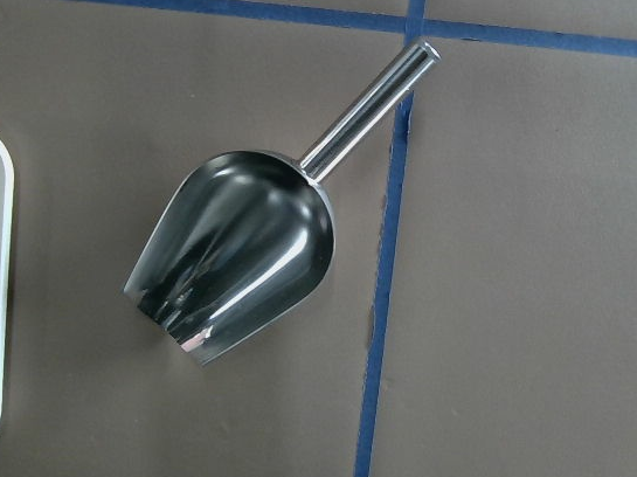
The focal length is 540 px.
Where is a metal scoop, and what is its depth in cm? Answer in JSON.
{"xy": [239, 248], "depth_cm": 31.5}
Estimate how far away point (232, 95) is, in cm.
33.8
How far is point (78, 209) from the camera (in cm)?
34.8
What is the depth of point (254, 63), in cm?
33.5
